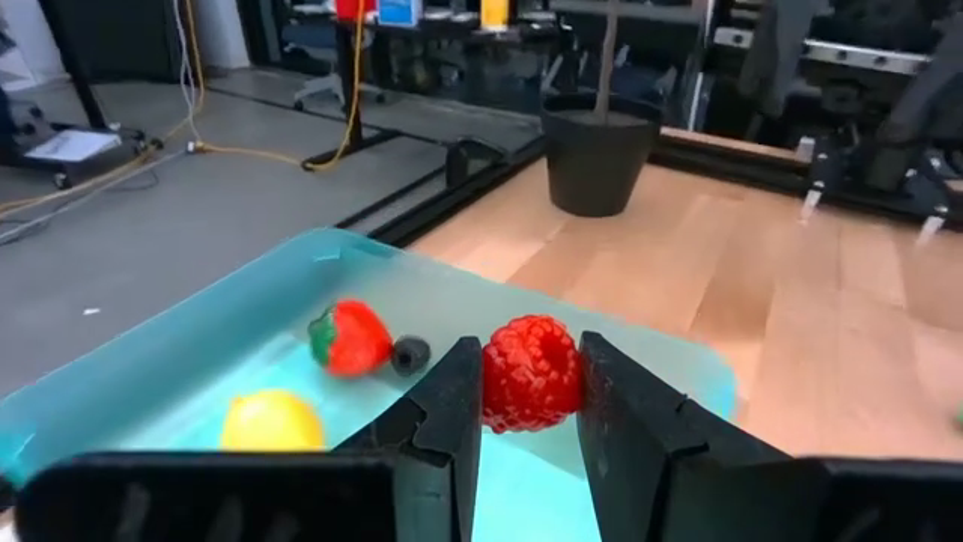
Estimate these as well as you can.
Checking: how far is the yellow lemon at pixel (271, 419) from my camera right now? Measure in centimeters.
Around 21.8 centimeters.
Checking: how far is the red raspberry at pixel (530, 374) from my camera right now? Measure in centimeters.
Around 9.6 centimeters.
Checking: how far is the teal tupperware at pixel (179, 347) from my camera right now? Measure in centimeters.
Around 24.8 centimeters.
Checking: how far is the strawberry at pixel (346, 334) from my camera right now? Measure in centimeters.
Around 27.4 centimeters.
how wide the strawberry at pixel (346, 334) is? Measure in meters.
Around 0.041 meters.
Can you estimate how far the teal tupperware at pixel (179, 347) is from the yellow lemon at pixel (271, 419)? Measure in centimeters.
Around 7.3 centimeters.
